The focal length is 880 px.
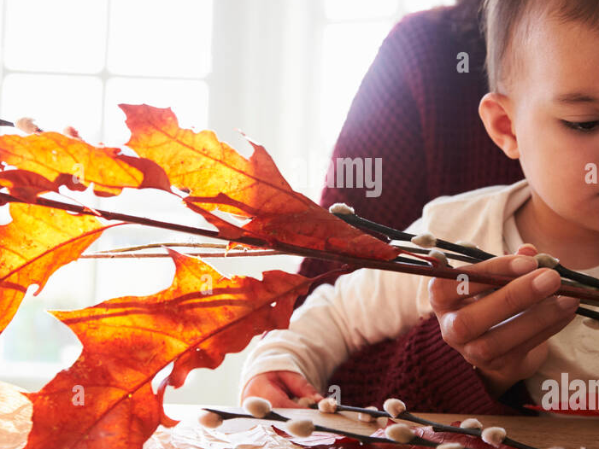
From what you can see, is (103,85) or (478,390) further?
(103,85)

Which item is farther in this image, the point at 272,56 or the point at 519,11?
the point at 272,56

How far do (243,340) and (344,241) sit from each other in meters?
0.05

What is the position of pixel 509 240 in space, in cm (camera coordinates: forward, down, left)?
(68, 1, -16)

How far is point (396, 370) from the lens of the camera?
0.63 metres

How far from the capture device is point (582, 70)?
0.56m

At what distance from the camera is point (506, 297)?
371mm

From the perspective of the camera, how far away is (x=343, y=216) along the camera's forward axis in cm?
36

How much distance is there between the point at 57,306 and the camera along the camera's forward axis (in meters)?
1.79

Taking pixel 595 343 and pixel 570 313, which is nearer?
pixel 570 313

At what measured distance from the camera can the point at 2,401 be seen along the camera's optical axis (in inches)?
17.2

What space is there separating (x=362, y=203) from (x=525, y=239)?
251 millimetres

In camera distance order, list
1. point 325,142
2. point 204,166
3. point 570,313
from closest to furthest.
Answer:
1. point 204,166
2. point 570,313
3. point 325,142

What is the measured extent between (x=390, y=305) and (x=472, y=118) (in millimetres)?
310

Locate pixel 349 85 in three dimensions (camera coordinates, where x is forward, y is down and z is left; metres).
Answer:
(1.67, -0.26, -0.09)

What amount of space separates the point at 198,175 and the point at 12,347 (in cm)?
163

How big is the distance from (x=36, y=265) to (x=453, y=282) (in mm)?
206

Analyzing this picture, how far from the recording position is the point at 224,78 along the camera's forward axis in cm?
174

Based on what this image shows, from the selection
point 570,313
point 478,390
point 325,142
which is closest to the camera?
point 570,313

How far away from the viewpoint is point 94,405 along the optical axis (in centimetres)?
31

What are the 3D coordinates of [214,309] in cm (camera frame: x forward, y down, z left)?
(32, 3, 3)

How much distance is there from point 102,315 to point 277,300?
62mm

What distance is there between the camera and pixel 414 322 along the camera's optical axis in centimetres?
71
